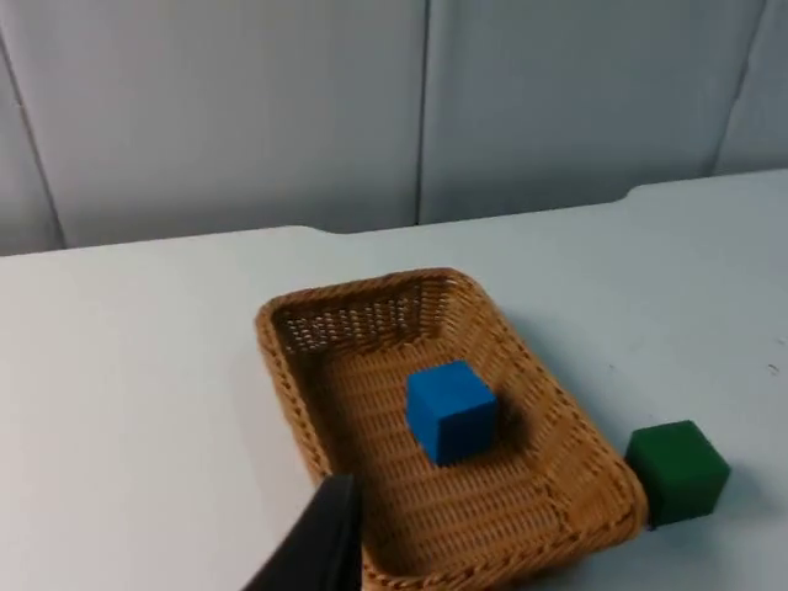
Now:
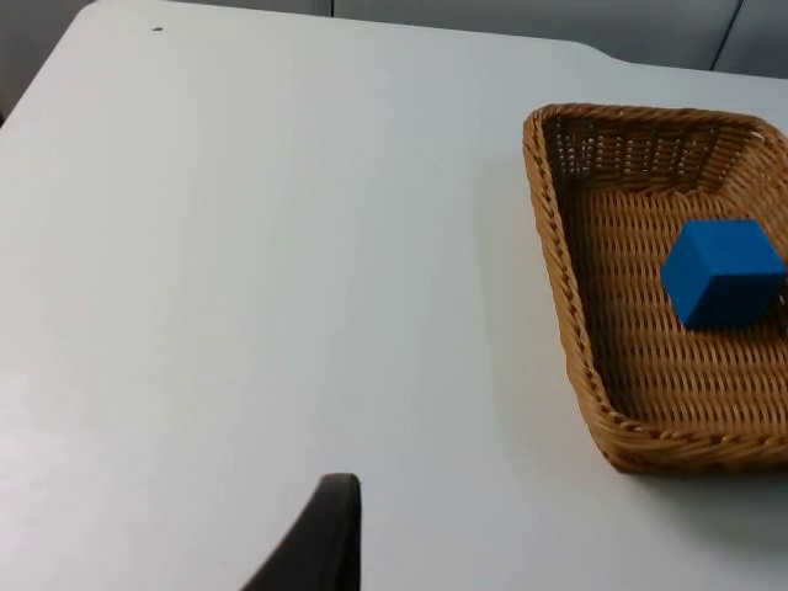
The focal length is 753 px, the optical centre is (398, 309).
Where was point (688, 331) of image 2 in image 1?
[441, 468]
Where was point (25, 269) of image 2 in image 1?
out of view
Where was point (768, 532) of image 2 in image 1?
out of view
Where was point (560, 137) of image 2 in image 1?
[292, 322]
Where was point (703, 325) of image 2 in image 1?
[450, 459]
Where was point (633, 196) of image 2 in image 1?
[370, 356]
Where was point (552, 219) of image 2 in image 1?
[295, 405]
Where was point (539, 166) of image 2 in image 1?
[275, 358]
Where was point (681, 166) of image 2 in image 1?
[402, 321]
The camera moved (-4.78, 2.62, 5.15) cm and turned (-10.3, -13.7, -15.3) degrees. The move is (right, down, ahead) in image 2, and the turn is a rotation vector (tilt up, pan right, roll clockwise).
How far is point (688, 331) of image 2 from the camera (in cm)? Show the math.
In image 1: (441, 468)
Lens distortion: small
Corrected for the turn = (441, 468) rotated by (10.3, 13.7, 15.3) degrees = (596, 365)
Shift in x = 596 - 688 = -92 px
Pixels from centre = 596 - 398 = 198 px
Depth = (focal length × move right - pixels from centre × move ahead) / shift = (753 × (-4.78) - 198 × 5.15) / (-92) = (-3599.34 - 1019.7) / (-92) = -4619.04 / (-92) = 50.2 cm
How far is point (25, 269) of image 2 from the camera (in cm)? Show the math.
In image 1: out of view, so can't triangulate
Depth ≈ 51.6 cm
